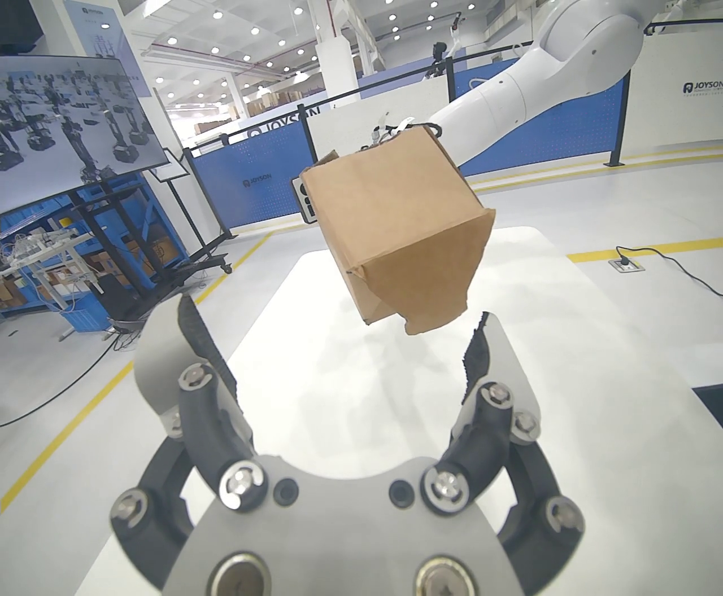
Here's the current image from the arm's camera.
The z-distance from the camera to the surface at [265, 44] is 4.57 m.
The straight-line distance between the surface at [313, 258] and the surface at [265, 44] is 6.07 m.
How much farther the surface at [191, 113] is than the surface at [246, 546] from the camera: 3.92 m.
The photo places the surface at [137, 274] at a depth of 2.26 m.
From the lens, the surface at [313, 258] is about 0.75 m away.
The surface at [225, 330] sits 1.78 m from the camera.
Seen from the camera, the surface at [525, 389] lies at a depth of 0.09 m.
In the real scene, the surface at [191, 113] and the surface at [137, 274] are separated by 3.20 m, point to point.
